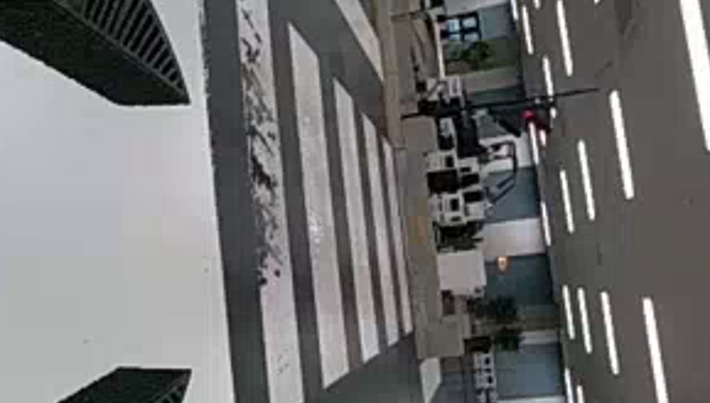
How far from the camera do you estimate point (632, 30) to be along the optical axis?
208.52 inches

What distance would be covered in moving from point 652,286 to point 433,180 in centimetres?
434.1

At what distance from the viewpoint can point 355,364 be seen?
12.181ft

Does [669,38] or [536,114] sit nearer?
[669,38]

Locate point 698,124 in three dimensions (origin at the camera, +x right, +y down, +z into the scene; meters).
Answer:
(2.606, -0.587, 3.954)

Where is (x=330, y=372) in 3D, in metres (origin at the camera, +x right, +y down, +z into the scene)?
(-0.148, 1.037, 3.184)

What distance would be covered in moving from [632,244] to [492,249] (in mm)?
7943

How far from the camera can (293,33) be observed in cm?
347.9

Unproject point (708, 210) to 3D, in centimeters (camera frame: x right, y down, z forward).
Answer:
(266.6, 6.4, 389.3)

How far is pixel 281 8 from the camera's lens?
3299 millimetres

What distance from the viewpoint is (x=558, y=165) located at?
10567 mm

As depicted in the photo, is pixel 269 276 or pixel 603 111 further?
pixel 603 111

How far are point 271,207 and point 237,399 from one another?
96.8 centimetres

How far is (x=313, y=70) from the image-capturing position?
3.77m

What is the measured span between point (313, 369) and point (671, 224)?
3.68 metres

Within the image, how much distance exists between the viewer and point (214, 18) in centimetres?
241.1

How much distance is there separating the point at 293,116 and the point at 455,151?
644.7 cm

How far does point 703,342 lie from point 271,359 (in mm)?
3795

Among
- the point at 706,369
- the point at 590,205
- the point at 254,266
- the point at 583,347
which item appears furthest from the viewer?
the point at 583,347

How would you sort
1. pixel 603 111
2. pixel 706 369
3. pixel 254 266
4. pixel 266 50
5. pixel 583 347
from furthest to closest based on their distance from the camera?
pixel 583 347 > pixel 603 111 > pixel 706 369 > pixel 266 50 > pixel 254 266

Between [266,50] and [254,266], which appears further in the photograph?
[266,50]

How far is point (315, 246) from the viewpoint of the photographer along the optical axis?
3253mm

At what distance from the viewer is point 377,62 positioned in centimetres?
648.6
